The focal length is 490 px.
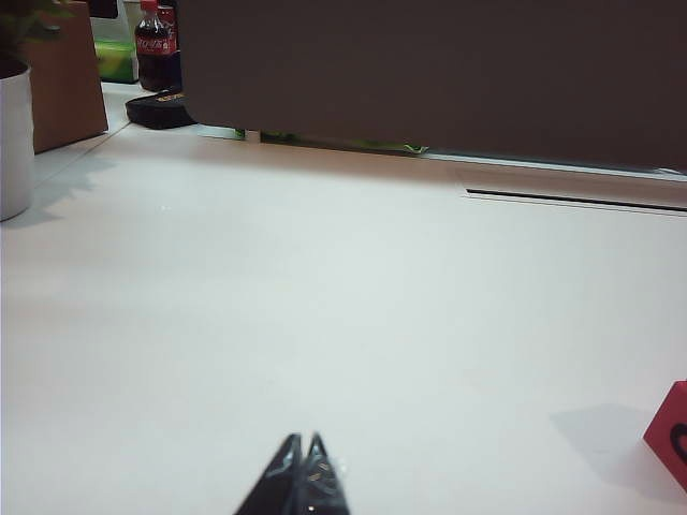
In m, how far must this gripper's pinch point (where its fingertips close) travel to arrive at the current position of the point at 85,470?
0.227

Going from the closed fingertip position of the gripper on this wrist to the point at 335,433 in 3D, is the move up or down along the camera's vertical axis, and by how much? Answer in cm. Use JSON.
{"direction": "down", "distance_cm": 6.9}

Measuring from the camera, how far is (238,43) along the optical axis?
27.33 inches

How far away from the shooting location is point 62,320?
1.202ft

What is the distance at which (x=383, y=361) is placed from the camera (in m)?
0.359

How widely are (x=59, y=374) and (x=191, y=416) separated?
96 millimetres

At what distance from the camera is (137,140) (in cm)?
73.3

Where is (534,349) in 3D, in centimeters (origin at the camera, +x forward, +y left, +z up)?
(38.7, -14.4, -7.2)

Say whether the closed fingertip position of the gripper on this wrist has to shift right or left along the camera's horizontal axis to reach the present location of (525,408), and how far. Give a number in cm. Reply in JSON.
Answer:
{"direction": "right", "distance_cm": 12.7}

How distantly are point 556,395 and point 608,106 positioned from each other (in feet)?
1.825

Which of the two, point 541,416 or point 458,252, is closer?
point 541,416

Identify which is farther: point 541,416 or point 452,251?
point 452,251

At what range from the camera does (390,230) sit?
54.8 cm

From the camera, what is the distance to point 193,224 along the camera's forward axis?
51.7 cm

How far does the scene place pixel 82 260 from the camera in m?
0.438

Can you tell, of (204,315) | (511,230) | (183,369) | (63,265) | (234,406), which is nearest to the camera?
(234,406)

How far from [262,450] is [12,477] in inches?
5.08

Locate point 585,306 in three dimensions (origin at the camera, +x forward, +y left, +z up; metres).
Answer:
(0.450, -0.214, -0.044)

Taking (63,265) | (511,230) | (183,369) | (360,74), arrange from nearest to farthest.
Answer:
(183,369)
(63,265)
(511,230)
(360,74)

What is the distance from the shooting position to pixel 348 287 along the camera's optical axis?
1.446ft

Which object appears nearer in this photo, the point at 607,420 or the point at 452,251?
the point at 607,420

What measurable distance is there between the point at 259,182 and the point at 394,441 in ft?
1.385

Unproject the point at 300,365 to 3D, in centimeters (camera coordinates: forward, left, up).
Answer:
(34.7, 3.7, -7.6)

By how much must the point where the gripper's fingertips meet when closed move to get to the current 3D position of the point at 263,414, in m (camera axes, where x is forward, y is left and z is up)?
(0.211, 0.047, -0.060)

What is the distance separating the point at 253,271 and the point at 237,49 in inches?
15.98

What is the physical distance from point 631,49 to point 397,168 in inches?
14.34

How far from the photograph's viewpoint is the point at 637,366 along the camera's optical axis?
382 mm
